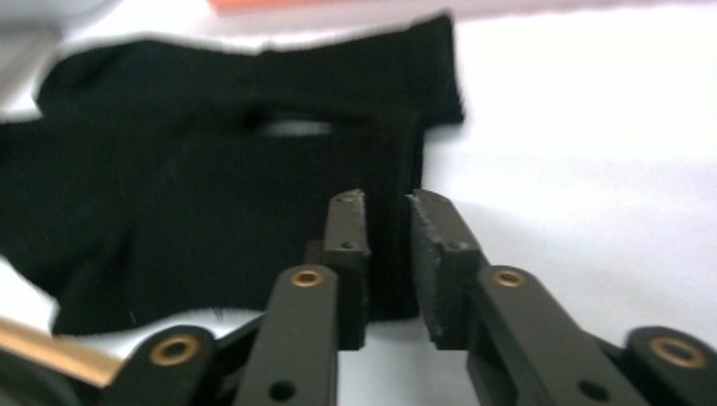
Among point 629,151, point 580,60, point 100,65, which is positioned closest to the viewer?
point 629,151

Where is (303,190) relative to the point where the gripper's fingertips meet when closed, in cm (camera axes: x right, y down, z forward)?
(-2.7, -1.1, 1.1)

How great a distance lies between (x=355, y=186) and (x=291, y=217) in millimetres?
23

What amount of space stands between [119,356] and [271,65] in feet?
0.465

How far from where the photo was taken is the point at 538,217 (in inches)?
4.51

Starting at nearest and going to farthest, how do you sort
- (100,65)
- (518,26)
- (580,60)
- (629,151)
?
(629,151) < (580,60) < (518,26) < (100,65)

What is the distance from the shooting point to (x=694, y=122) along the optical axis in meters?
0.118

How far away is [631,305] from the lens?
9.5cm

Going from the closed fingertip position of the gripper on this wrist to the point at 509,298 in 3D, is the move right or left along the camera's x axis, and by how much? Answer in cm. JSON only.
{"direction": "right", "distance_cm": 1.7}

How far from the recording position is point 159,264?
12.4 cm

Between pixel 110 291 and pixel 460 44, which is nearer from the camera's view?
pixel 110 291

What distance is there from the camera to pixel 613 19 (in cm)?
15.2

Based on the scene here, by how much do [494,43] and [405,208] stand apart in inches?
4.16

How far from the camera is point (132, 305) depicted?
11.8 centimetres

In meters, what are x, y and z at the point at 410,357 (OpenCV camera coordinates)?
(0.015, 0.043, 0.102)

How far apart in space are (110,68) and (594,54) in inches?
10.20

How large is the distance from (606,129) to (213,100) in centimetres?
16.3

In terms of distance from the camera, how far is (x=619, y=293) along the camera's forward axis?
0.319 feet

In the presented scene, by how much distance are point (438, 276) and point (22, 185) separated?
21.2cm

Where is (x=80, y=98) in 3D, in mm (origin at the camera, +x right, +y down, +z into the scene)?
(-161, -60, 211)

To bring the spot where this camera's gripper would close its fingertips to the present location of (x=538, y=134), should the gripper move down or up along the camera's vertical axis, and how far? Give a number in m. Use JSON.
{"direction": "up", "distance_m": 0.031}

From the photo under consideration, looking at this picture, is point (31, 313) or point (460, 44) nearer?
point (31, 313)

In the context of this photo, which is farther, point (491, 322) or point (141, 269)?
point (141, 269)

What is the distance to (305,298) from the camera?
0.063 m

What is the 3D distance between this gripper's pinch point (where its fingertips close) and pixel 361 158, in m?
0.026

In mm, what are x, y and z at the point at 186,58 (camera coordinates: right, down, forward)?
(-99, -83, 211)

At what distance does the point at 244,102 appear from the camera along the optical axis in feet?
0.541
